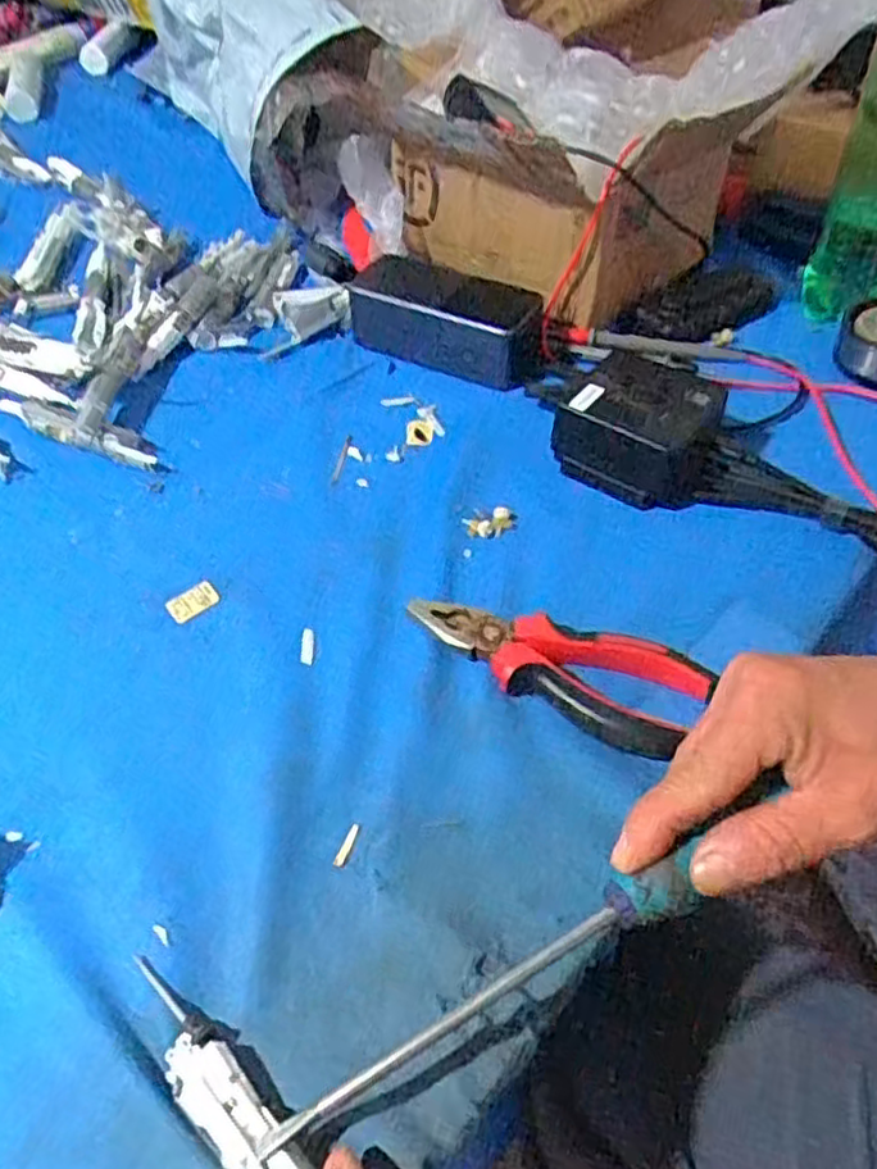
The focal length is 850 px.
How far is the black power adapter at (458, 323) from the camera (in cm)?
59.7
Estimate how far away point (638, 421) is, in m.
0.483
